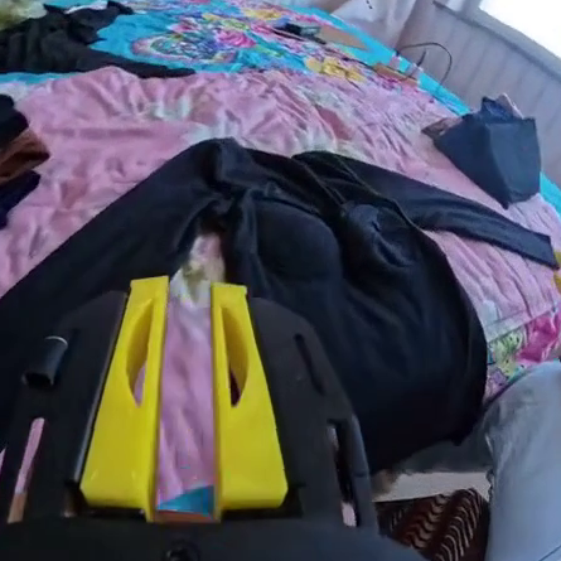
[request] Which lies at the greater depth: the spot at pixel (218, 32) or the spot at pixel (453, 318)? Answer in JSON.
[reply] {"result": "spot at pixel (218, 32)"}
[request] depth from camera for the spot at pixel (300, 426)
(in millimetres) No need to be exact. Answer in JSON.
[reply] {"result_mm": 76}
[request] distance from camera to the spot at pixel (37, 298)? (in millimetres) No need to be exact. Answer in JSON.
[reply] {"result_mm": 291}
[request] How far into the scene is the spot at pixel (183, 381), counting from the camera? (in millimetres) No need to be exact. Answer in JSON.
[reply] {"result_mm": 306}
